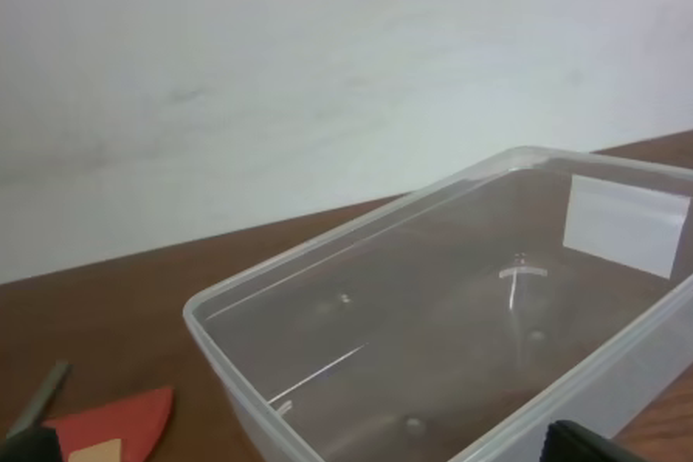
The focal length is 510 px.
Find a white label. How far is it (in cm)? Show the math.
Pixel: (625, 219)
Edge pixels: (613, 261), (632, 186)
Size in the image = sqrt((632 - 613)**2 + (261 - 186)**2) = 77 px
Real size ~ 5.9 cm
Distance from the camera = focal length * real size / size in the image = 510 * 5.9 / 77 = 39.1 cm
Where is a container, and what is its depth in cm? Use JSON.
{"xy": [506, 307], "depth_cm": 40.0}
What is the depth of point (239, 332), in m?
0.322
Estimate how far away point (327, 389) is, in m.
0.358
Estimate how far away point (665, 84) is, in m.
0.611
